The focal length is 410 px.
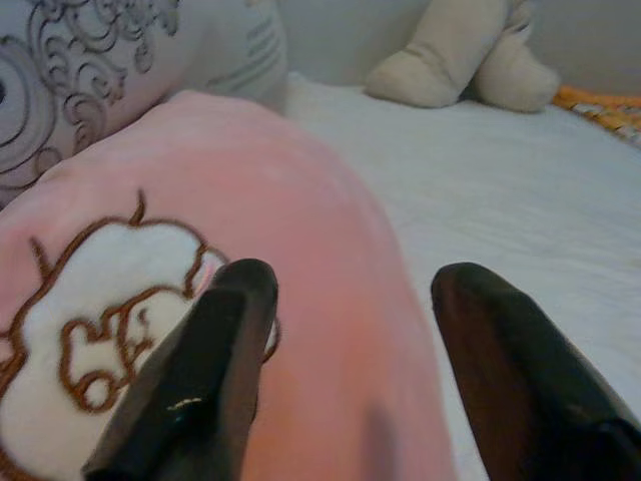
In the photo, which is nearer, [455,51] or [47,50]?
[47,50]

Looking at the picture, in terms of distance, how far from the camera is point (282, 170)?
9.27 inches

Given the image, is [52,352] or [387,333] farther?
[387,333]

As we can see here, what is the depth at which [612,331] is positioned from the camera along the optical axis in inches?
16.06

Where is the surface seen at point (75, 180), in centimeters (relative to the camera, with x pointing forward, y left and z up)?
(16.4, 10.1, 2.5)

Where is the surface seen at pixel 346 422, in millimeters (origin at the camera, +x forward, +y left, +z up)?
(147, -7, -64)

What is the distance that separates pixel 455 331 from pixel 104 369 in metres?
0.094

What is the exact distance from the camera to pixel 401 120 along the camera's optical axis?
34.98 inches

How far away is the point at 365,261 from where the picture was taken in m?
0.226

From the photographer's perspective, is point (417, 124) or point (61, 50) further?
point (417, 124)

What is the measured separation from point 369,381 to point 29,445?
4.44 inches

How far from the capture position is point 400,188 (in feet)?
2.054

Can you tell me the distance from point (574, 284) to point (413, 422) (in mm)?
381

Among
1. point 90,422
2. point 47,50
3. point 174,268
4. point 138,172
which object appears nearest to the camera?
point 90,422

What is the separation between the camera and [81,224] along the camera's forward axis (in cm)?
14.0

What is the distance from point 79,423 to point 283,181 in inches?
5.91

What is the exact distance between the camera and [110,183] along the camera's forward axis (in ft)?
0.534

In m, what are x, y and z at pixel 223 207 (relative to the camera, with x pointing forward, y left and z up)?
(0.176, 0.044, 0.015)

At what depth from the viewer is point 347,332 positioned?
0.572ft

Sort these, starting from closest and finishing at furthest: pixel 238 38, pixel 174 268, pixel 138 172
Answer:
pixel 174 268
pixel 138 172
pixel 238 38

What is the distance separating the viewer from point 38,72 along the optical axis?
0.207 meters

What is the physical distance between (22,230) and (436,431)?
185 mm

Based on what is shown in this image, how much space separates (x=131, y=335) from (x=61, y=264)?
3.3cm
